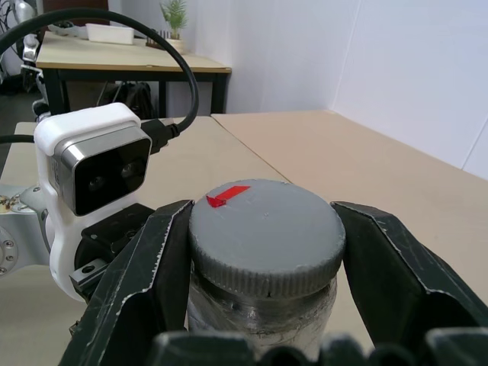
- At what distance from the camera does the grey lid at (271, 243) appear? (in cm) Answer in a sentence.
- The range from the camera to the grey lid at (271, 243) is 8.1 centimeters.
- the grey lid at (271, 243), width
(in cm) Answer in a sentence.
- The grey lid at (271, 243) has a width of 4.3 centimeters.
